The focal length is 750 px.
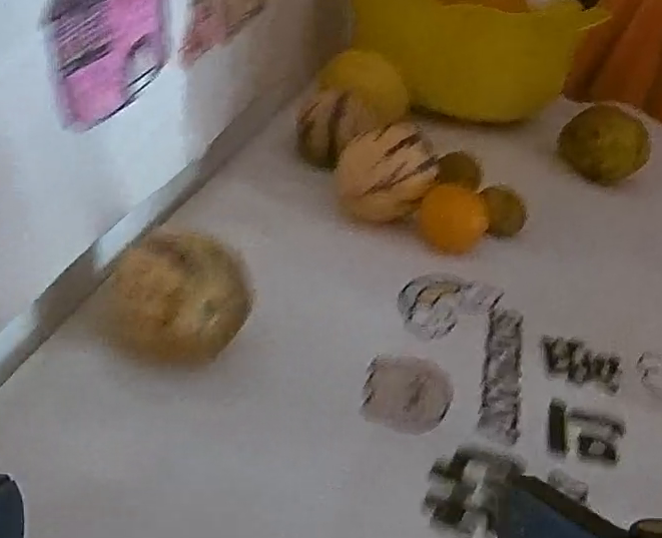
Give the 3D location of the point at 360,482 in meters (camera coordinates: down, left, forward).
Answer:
(0.068, -0.010, 0.231)

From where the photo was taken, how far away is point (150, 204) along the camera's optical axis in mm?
342

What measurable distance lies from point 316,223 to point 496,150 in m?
0.196

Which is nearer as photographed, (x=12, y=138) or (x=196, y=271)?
(x=12, y=138)

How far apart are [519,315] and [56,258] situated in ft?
0.672

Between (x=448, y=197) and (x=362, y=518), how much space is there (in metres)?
0.191

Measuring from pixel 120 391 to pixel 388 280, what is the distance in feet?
0.468

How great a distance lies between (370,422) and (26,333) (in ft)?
0.423

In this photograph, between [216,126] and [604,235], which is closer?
[216,126]

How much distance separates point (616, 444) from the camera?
263 mm

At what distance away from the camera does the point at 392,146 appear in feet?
1.210

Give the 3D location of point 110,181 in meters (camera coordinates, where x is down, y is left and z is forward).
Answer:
(-0.033, 0.082, 0.268)

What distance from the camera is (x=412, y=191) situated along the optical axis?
372 millimetres

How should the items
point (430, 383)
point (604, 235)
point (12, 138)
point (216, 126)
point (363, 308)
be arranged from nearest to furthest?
point (12, 138), point (430, 383), point (363, 308), point (216, 126), point (604, 235)

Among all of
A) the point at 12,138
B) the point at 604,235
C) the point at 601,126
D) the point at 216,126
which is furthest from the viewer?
the point at 601,126

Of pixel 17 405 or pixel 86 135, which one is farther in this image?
pixel 86 135

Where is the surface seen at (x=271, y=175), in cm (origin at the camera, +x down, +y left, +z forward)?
(-5.3, 3.3, 42.3)

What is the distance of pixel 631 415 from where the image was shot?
11.01 inches

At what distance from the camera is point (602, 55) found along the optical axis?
2.799ft

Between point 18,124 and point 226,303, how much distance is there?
0.310 ft

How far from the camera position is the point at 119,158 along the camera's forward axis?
0.902ft

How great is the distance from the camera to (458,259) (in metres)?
0.369

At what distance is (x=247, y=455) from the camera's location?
0.234 meters
